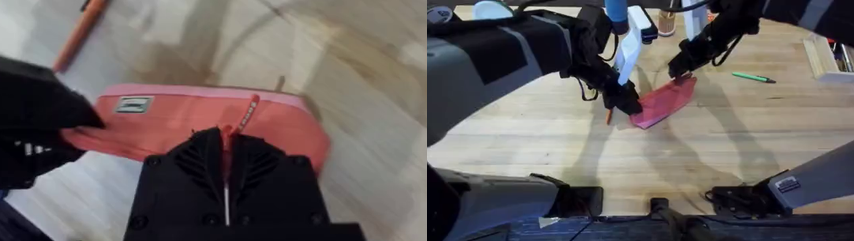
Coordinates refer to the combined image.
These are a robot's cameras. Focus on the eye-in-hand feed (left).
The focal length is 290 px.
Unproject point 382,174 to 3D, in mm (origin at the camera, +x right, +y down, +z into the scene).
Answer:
(157, 50, 261)

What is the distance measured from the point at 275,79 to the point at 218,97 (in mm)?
56

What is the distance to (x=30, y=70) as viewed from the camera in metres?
0.204

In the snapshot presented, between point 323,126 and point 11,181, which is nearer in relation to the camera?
point 11,181

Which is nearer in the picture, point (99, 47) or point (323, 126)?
point (323, 126)

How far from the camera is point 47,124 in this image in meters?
0.218

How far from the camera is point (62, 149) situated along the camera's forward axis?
0.782 ft

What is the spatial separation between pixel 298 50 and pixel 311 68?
0.019 meters

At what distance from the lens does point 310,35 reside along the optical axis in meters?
0.244

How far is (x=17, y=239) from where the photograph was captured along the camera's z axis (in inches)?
76.63

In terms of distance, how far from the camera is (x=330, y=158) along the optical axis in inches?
10.74

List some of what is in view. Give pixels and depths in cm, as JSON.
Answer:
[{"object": "orange pen", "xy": [83, 24], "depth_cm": 30.2}, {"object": "bag", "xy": [167, 116], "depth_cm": 25.1}]

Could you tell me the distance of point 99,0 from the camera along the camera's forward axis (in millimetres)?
286

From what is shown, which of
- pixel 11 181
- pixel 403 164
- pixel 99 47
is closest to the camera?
pixel 11 181

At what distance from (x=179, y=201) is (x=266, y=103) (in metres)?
0.134

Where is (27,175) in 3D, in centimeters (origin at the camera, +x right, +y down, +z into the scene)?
(-13.7, 4.1, 21.8)

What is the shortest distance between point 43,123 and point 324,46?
0.229 meters

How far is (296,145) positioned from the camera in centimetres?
21.8
